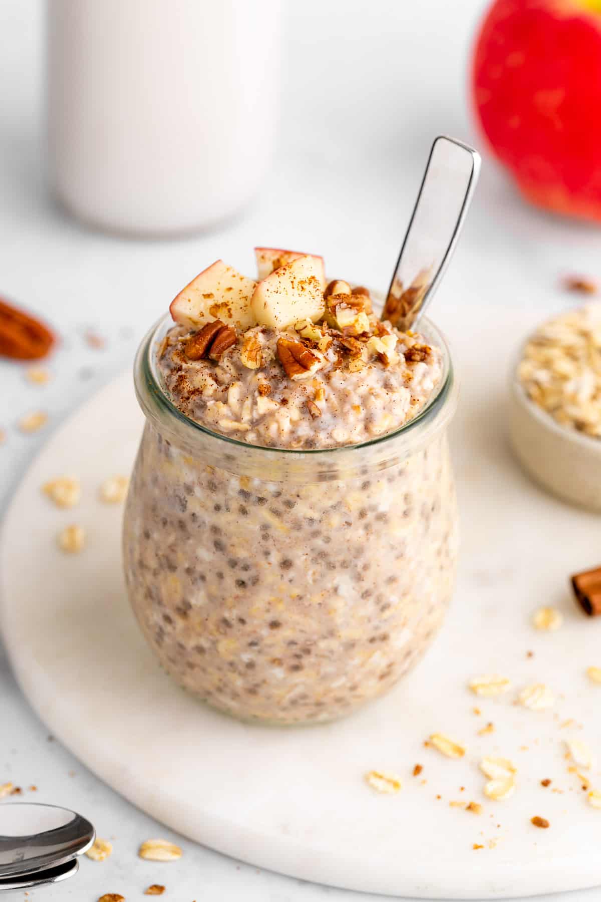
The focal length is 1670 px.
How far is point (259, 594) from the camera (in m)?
0.410
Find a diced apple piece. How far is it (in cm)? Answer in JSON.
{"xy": [215, 298], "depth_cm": 41.7}
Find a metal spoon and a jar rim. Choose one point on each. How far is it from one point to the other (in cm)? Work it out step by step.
Metal spoon: pixel (432, 229), depth ≈ 43.2 cm
Jar rim: pixel (170, 409), depth ≈ 40.4 cm
Difference in the image plane ≈ 8.1 cm
Depth difference = 43.2 - 40.4 = 2.8 cm
Total distance = sqrt(difference in the image plane^2 + depth difference^2) = sqrt(8.1^2 + 2.8^2) = 8.6 cm
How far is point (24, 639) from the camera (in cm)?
47.4
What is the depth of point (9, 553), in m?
0.503
